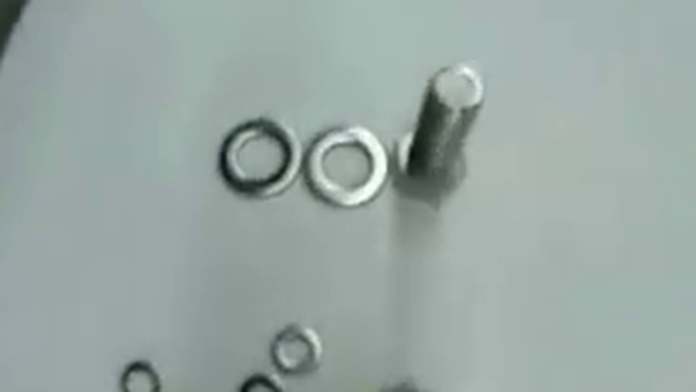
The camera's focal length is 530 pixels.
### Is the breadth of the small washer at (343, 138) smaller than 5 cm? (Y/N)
Y

